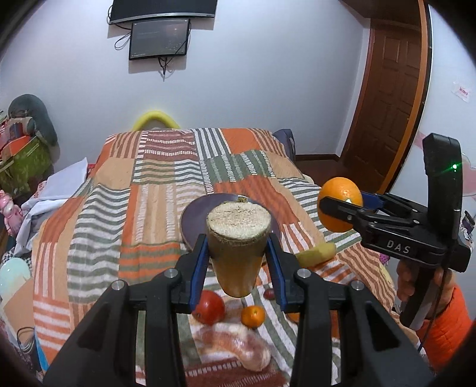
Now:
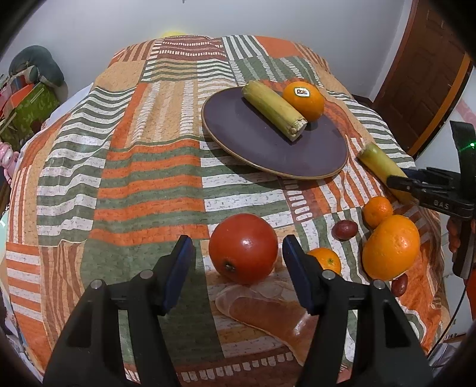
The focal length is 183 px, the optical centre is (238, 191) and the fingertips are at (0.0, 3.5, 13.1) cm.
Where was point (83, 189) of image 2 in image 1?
[107, 271]
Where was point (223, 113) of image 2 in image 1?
[194, 222]
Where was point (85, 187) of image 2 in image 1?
[109, 270]
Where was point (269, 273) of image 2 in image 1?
[219, 317]
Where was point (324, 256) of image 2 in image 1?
[252, 309]
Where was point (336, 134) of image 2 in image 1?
[274, 227]
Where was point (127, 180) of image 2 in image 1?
[137, 267]
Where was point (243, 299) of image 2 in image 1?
[209, 331]
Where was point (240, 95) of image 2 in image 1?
[205, 204]
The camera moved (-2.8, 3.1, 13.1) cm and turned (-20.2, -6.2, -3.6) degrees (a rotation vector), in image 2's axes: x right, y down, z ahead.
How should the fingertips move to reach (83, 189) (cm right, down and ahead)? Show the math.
In image 1: (107, 271)
Lens distortion: too large to triangulate
Depth by eye ≈ 13.8 cm
Right of the camera ≈ -16.0 cm
Down from the camera ≈ -0.3 cm
Offset = (right, down, depth) − fingertips = (-16.0, -0.3, 13.8) − (0.0, 3.5, 13.1) = (-16.0, -3.8, 0.7) cm
Would the fingertips close on that exact spot? no
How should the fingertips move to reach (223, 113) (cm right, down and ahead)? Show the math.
In image 1: (194, 222)
Lens distortion: too large to triangulate
Depth by eye ≈ 21.2 cm
Right of the camera ≈ -1.9 cm
Down from the camera ≈ -9.7 cm
Offset = (right, down, depth) − fingertips = (-1.9, -9.7, 21.2) − (0.0, 3.5, 13.1) = (-1.9, -13.2, 8.1) cm
Would the fingertips close on that exact spot? no
